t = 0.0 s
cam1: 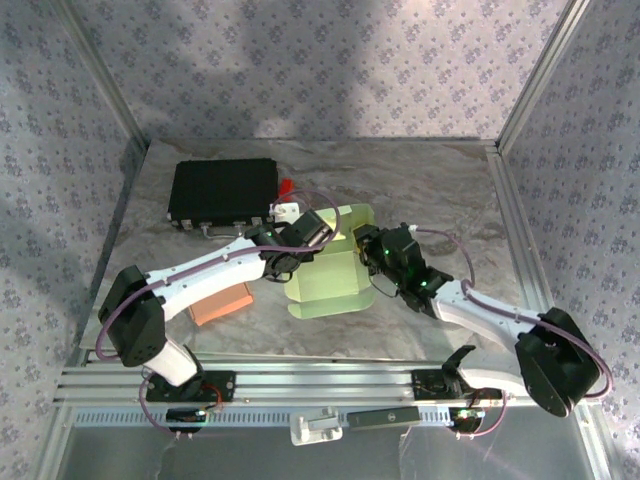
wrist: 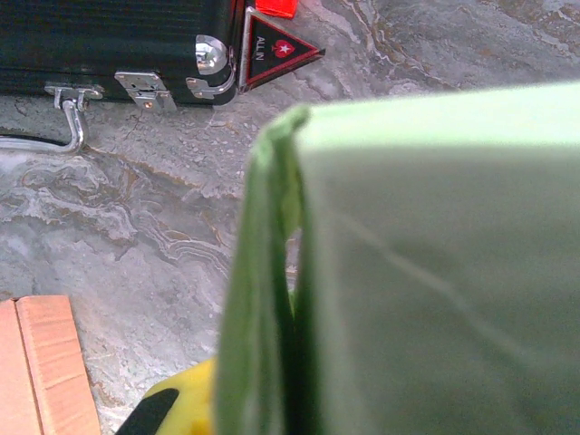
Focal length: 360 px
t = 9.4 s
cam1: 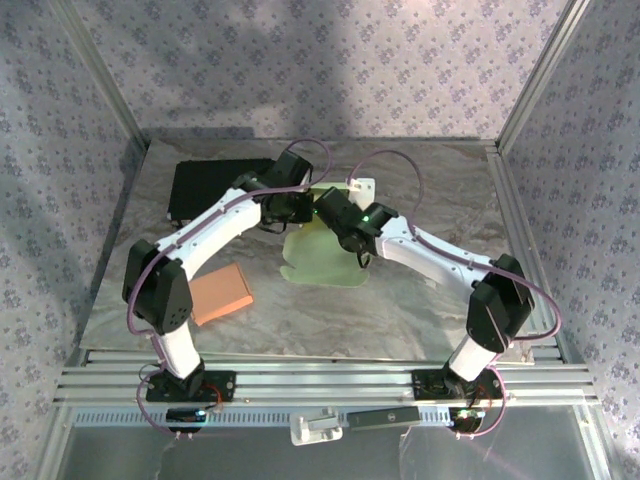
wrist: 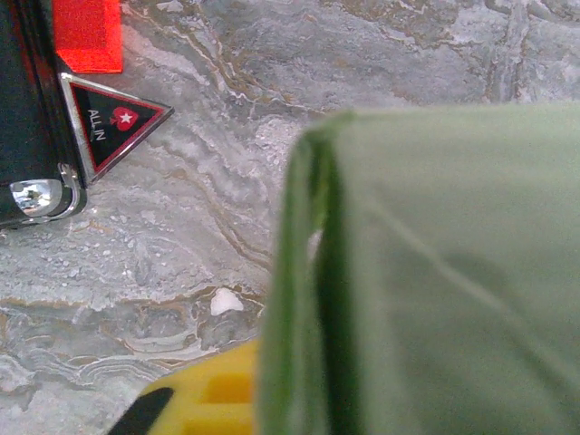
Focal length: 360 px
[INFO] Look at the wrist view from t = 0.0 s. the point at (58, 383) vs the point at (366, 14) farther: The point at (366, 14)
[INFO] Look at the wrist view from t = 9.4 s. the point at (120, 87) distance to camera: 9.1 in
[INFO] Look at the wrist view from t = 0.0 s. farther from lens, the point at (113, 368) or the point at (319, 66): The point at (319, 66)
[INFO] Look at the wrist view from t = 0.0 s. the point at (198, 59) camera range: 7.8 in
